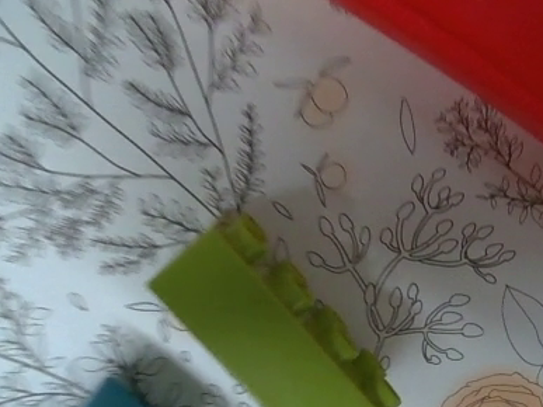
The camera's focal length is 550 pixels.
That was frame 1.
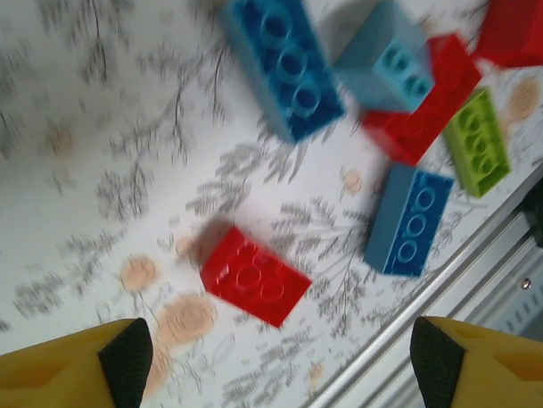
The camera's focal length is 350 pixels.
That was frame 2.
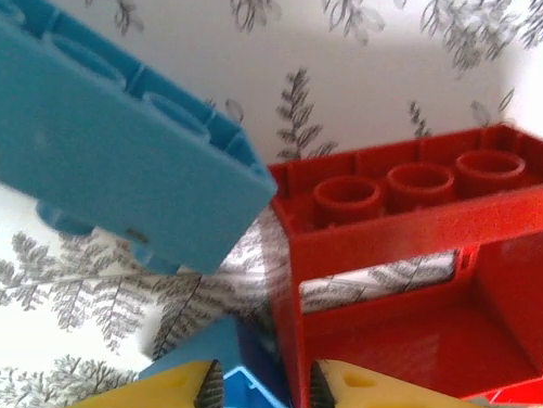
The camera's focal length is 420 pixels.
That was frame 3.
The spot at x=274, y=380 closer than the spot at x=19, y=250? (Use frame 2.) No.
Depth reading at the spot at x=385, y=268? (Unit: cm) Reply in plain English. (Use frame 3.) 11.9 centimeters, roughly.
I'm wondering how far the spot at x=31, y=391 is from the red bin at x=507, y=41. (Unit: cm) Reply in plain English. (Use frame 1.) ~14.4 centimeters
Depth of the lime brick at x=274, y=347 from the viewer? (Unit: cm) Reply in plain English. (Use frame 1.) Its depth is about 11.6 centimeters.
